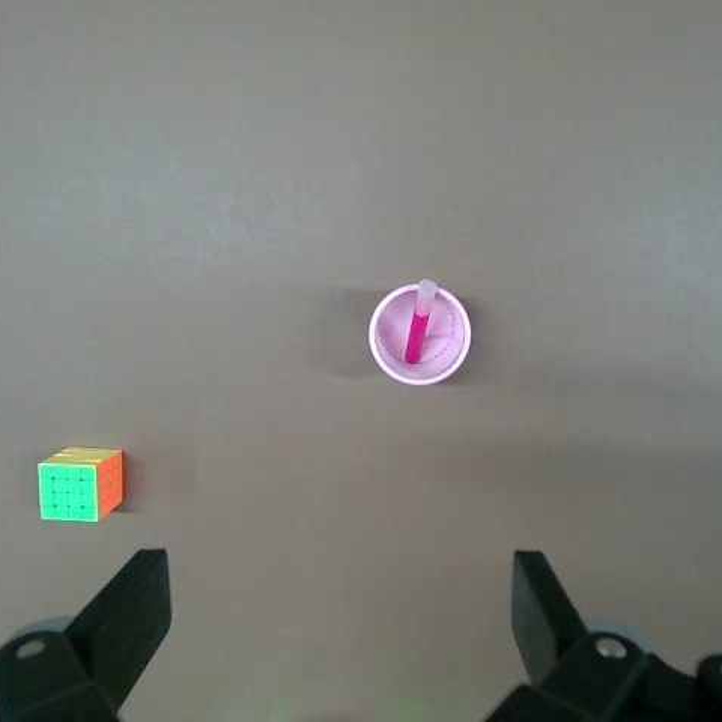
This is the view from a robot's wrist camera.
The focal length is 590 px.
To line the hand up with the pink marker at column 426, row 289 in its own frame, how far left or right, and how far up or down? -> Right 0.051 m, up 0.099 m.
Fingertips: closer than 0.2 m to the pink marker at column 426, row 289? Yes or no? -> No.
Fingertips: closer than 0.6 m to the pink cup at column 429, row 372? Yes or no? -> Yes.
